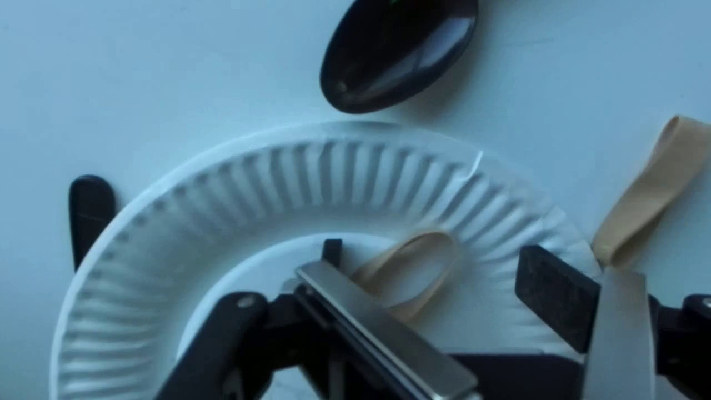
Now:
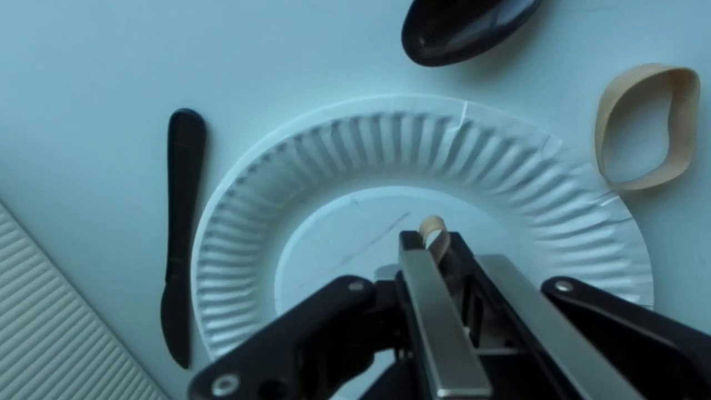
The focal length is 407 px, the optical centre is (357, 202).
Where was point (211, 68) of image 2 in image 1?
[114, 129]
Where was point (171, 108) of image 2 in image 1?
[72, 177]
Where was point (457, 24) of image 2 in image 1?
[377, 68]
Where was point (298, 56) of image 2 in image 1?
[210, 111]
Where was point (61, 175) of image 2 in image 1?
out of view
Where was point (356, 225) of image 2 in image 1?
hidden
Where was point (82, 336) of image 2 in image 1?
out of view
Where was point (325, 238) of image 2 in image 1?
hidden
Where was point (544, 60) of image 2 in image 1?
[479, 101]
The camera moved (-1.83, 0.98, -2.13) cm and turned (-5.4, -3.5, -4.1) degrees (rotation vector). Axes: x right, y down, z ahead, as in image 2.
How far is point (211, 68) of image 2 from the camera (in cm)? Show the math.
Same point in image 1: (114, 129)
Lens distortion: small
Without the rotation = (114, 129) rotated by (5.4, 3.5, 4.1) degrees = (148, 75)
Shift in x = 148 - 211 = -63 px
Pixels from centre = 148 - 357 = -209 px
Depth = (focal length * move right - pixels from centre * move ahead) / shift = (407 * (-1.83) - (-209) * (-2.13)) / (-63) = (-744.81 - 445.17) / (-63) = -1189.98 / (-63) = 18.9 cm
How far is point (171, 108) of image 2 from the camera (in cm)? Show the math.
Same point in image 1: (72, 177)
Lens distortion: small
Without the rotation = (72, 177) rotated by (5.4, 3.5, 4.1) degrees = (108, 121)
Shift in x = 108 - 171 = -63 px
Pixels from centre = 108 - 357 = -249 px
Depth = (focal length * move right - pixels from centre * move ahead) / shift = (407 * (-1.83) - (-249) * (-2.13)) / (-63) = (-744.81 - 530.37) / (-63) = -1275.18 / (-63) = 20.2 cm
